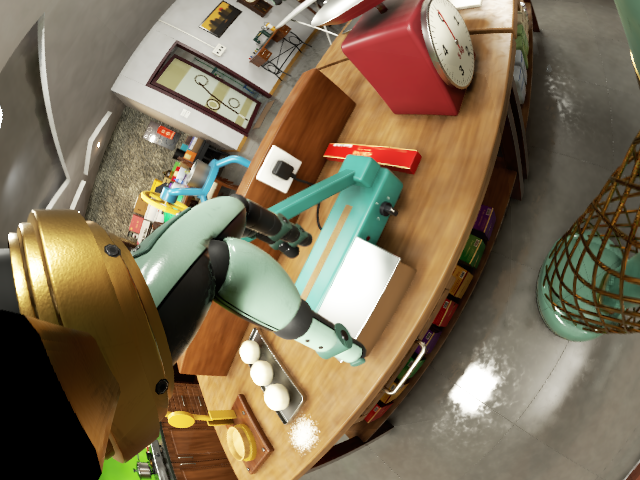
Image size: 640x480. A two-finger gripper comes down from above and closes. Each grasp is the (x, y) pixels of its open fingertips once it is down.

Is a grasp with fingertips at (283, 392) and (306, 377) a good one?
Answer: No

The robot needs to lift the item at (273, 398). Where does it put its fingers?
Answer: [[275, 380], [288, 411]]

